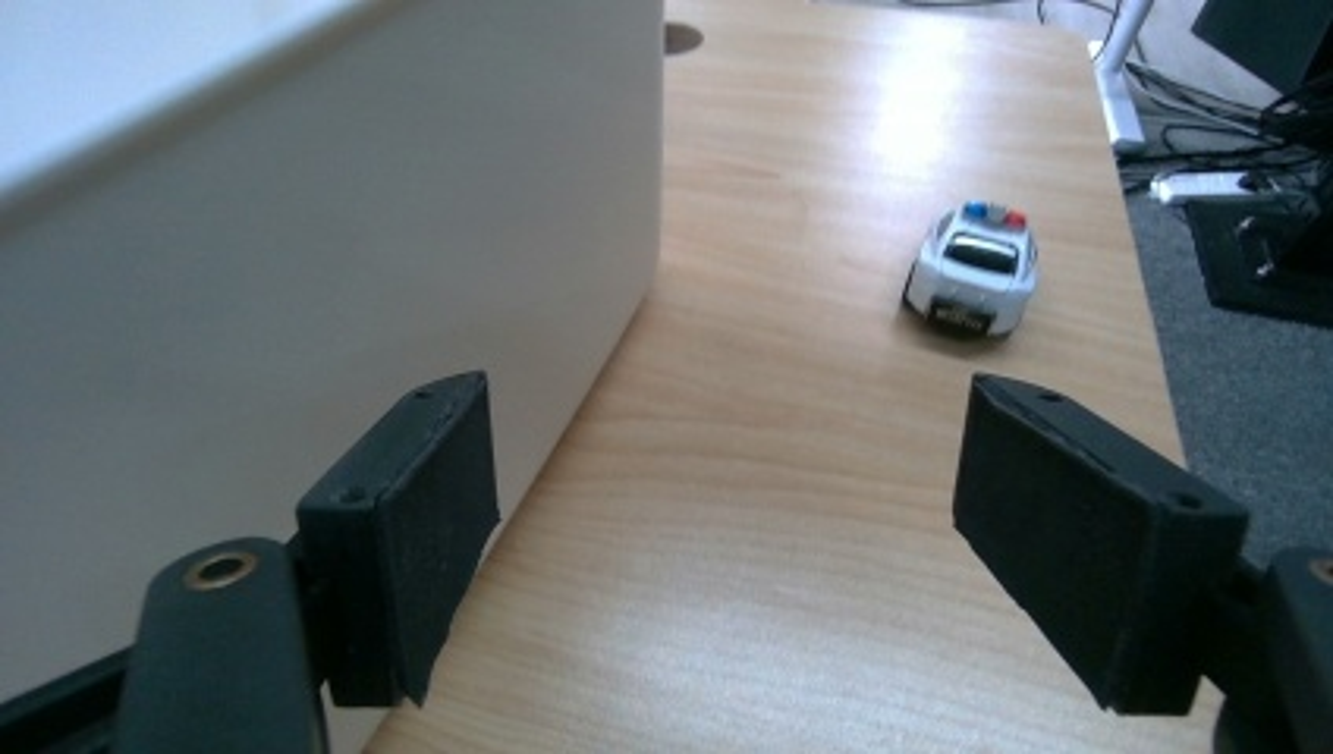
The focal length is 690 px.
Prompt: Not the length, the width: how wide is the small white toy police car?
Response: 4.0 cm.

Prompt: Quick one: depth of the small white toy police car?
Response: 23.0 cm.

